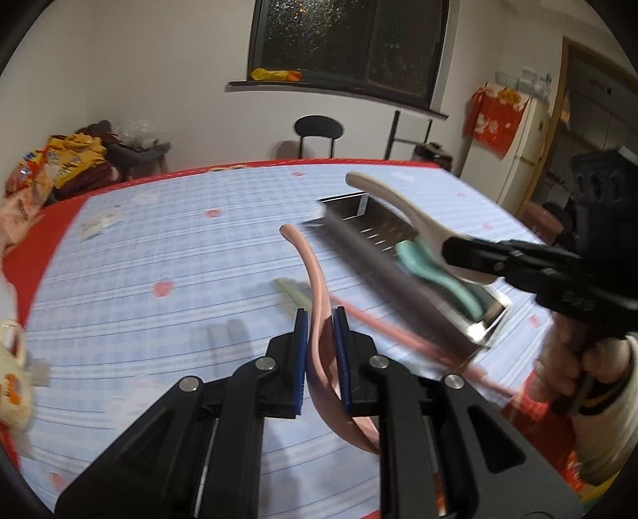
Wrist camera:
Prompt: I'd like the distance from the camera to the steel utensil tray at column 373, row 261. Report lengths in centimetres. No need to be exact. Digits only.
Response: 28

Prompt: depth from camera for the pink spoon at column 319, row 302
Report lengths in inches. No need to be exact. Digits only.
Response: 5

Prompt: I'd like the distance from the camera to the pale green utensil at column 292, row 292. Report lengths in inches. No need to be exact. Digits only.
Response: 10

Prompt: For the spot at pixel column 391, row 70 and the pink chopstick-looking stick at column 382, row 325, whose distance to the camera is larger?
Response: spot at pixel column 391, row 70

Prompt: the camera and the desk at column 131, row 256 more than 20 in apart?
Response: No.

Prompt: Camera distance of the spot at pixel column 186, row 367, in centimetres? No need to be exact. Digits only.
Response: 17

